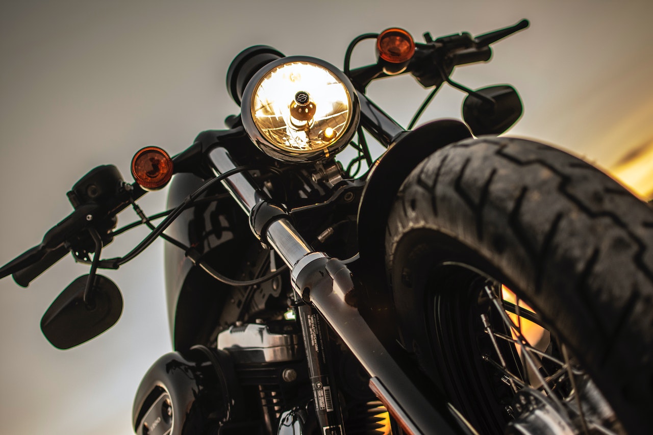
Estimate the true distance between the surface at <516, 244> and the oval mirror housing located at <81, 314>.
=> Around 663 millimetres.
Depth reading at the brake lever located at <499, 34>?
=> Around 963 millimetres.
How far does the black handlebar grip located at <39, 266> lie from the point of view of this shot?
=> The depth is 920 millimetres.
